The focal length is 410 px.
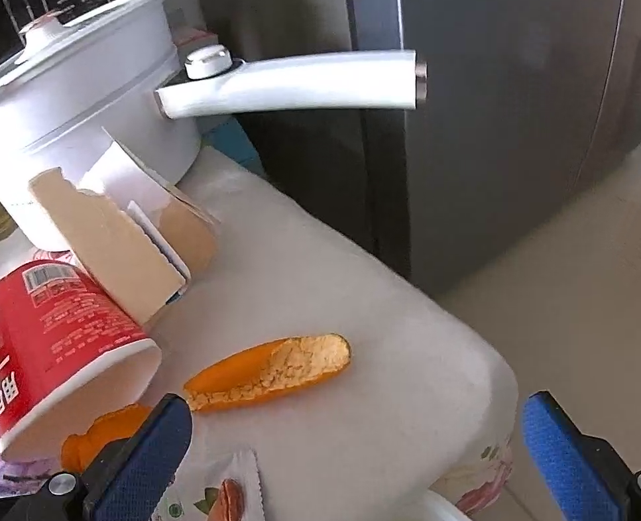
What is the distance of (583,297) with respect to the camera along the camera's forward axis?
0.546 meters

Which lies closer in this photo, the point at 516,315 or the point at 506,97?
the point at 506,97

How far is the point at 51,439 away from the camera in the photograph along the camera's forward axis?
17.4 cm

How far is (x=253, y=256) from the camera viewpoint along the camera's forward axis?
28.9 cm

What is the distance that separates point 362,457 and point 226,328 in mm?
117

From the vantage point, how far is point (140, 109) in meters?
0.286

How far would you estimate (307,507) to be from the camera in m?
0.171

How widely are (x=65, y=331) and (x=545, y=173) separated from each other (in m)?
0.588

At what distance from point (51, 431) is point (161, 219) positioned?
140mm

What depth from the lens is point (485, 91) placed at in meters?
0.351

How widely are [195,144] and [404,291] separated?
9.92 inches

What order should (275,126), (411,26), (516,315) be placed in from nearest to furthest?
1. (411,26)
2. (516,315)
3. (275,126)

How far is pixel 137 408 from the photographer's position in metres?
0.199

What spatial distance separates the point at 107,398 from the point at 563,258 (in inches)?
26.32

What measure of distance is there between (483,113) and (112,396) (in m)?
0.395

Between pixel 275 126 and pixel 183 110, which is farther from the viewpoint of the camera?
pixel 275 126

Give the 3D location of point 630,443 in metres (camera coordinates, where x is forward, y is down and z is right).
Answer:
(0.388, 0.243, 0.412)

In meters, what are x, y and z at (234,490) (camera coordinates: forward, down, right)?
(0.176, 0.112, -0.045)

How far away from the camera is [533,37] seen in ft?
1.097

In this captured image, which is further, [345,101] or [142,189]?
[345,101]

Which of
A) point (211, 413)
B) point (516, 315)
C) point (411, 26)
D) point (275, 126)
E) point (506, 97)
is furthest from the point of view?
point (275, 126)

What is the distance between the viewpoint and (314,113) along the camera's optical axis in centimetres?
47.7

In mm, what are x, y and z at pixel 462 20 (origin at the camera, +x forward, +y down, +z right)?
(283, -203, 112)
